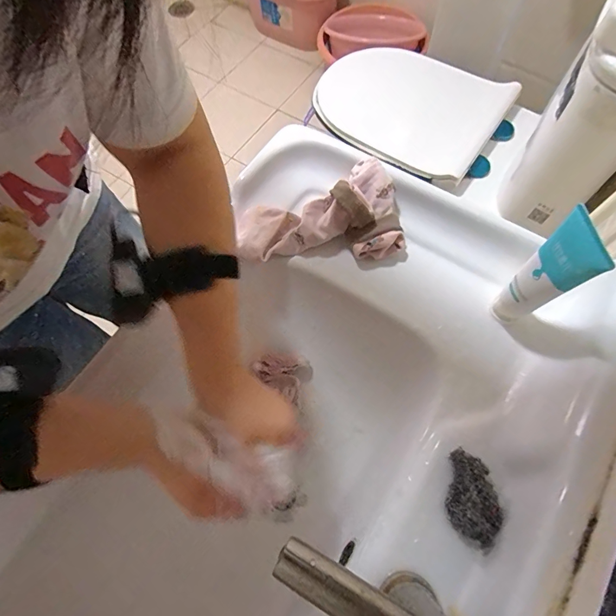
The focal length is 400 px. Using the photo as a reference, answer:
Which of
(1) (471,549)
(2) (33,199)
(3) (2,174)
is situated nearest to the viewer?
(3) (2,174)

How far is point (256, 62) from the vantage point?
1865 millimetres

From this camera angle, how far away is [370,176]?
0.49 metres

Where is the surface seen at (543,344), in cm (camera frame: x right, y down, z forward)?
(25.7, 4.0, 43.2)

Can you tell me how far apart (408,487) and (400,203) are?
1.094ft

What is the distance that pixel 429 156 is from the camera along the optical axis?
117.6 cm

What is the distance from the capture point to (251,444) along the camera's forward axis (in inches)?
12.53

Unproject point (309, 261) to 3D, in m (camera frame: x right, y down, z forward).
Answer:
(0.002, -0.059, 0.500)

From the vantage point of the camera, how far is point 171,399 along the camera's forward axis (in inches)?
12.80

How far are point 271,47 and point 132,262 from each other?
194.9 centimetres

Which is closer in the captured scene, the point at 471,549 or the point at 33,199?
the point at 33,199

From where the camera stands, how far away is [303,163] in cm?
52.3

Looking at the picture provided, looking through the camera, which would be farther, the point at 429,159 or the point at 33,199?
the point at 429,159

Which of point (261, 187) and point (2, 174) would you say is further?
point (261, 187)

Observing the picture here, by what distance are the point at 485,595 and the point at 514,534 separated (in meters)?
0.06

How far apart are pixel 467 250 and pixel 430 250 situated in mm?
43

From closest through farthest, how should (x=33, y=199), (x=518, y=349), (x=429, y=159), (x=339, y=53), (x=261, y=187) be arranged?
(x=33, y=199) → (x=518, y=349) → (x=261, y=187) → (x=429, y=159) → (x=339, y=53)

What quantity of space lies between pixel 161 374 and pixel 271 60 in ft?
6.40

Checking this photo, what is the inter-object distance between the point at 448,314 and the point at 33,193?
0.42 meters

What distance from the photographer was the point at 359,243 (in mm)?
484

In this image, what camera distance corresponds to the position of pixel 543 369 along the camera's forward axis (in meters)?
0.41

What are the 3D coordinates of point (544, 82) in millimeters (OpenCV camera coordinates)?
(759, -723, 1269)

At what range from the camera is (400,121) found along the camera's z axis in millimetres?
1155
